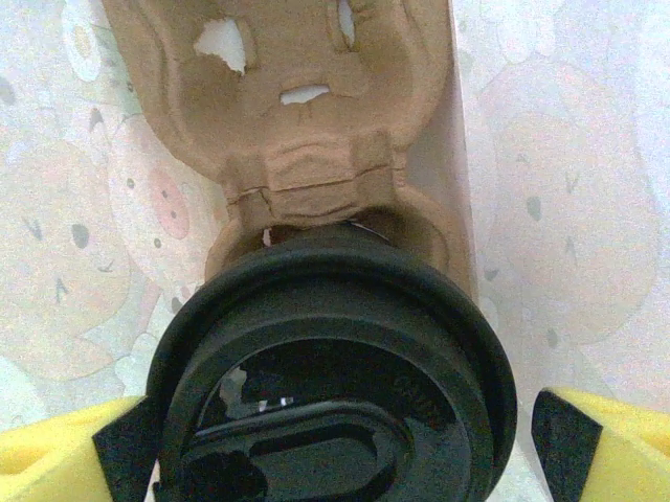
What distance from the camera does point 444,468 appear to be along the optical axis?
0.091 meters

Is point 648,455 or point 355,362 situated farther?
point 355,362

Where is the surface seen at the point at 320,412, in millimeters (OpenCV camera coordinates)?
(-4, 33, 84)

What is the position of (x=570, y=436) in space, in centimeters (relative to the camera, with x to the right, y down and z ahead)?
(4.6, 3.6, 7.9)

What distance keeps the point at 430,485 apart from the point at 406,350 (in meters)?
0.037

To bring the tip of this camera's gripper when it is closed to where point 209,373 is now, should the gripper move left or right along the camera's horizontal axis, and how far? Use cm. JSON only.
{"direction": "left", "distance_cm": 2.8}

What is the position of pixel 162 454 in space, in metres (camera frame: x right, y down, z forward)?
(-0.038, 0.044, 0.088)

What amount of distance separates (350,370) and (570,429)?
0.044 metres

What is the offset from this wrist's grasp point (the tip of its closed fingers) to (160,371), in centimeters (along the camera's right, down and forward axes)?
(-4.4, -0.8, 0.4)

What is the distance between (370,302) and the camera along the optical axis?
0.085 meters

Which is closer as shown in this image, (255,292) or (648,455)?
(648,455)

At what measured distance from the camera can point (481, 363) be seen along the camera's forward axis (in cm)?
9.9

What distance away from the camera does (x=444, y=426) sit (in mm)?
88

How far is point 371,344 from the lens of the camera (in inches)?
3.21

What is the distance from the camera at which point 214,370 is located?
0.269 feet

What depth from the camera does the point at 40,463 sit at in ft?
0.208

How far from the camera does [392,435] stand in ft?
0.285

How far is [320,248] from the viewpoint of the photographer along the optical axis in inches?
3.53

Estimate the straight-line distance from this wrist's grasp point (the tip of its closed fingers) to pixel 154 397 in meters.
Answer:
0.045

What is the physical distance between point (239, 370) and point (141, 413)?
0.96 inches

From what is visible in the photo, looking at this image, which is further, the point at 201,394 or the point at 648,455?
the point at 201,394

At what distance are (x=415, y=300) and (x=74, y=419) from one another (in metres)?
0.073

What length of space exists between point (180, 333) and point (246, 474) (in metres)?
0.035
